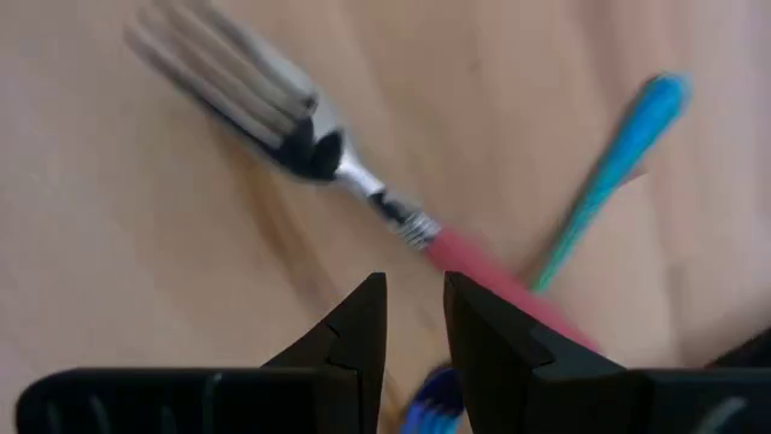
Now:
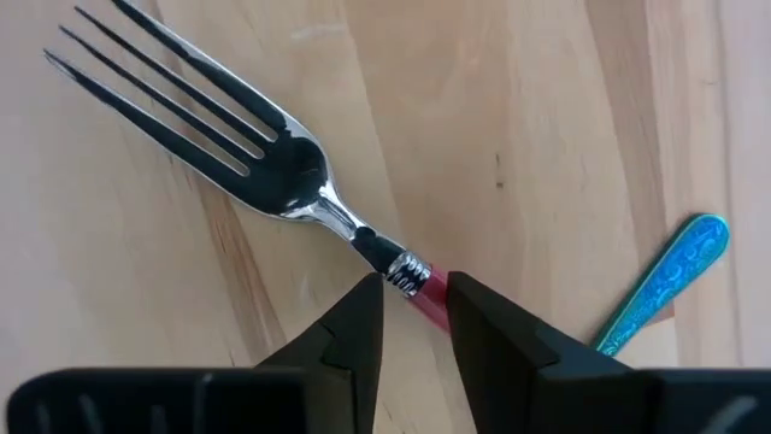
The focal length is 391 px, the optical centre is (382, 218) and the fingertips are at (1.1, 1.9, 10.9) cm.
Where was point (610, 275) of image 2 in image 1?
[581, 150]
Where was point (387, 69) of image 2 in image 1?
out of view
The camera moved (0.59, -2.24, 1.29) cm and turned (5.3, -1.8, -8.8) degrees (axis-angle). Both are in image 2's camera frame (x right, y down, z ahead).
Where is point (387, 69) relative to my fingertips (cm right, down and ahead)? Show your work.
Match in image 1: out of view, so can't triangulate
Estimated depth ≈ 10.9 cm
Right of the camera = (x - centre x) · depth / focal length = (387 - 382) · 10.9 / 391 = 0.1 cm
Down from the camera = (y - centre y) · depth / focal length = (69 - 218) · 10.9 / 391 = -4.2 cm
From the fingertips = (right, down, depth) - fingertips = (0.1, -4.2, 10.9) - (1.1, 1.9, 10.9) = (-1.0, -6.1, 0.0) cm
Is that point where the fingertips would close? no
